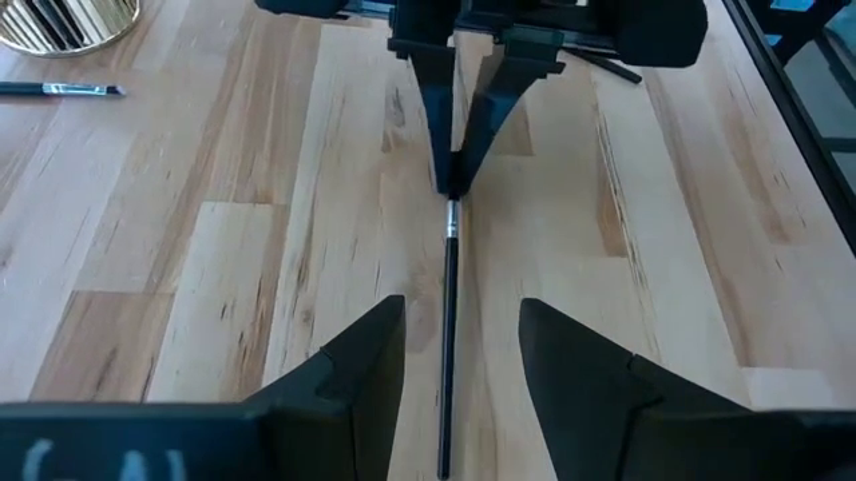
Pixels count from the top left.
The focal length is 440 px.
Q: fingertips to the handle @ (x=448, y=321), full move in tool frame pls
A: 0.2cm to the left; 4.7cm down; 8.0cm forward
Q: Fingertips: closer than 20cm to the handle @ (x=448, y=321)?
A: yes
